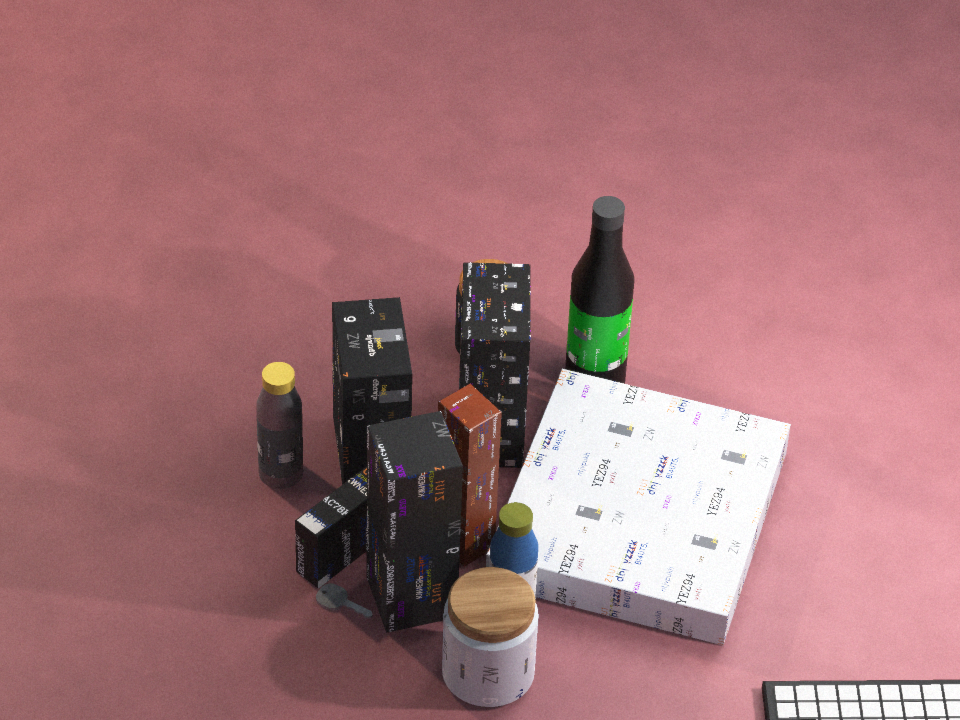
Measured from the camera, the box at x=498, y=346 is 2.84 m away.
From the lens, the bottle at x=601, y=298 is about 2.93 m away.
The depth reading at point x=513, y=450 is 2.94 m.
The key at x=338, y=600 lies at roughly 2.84 m from the camera.
